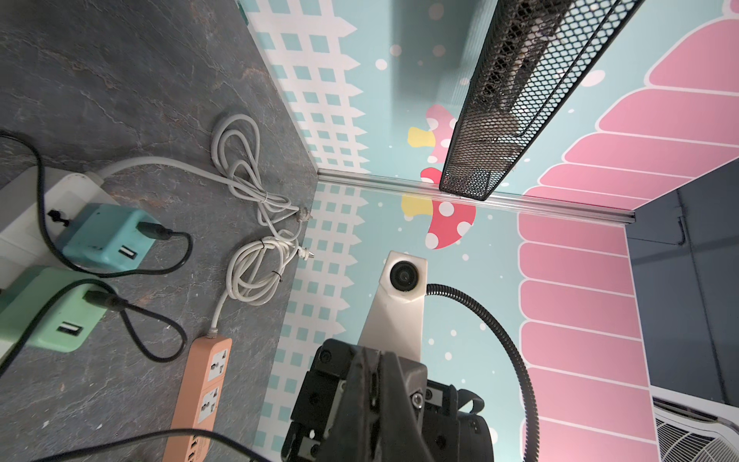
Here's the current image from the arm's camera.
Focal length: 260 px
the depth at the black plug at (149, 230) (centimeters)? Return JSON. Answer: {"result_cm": 18.7}
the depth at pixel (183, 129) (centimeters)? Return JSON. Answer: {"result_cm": 30.0}
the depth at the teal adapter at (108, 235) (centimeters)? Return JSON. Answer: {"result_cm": 17.3}
